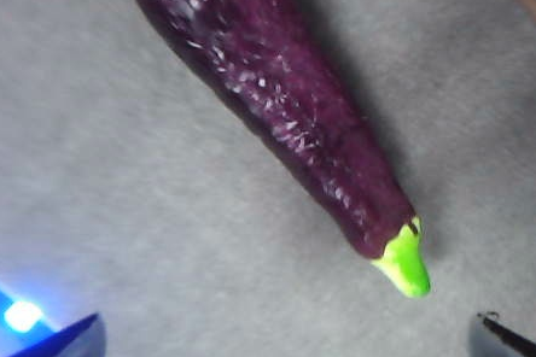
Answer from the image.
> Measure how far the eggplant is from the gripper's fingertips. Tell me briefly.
0.098 meters, roughly.
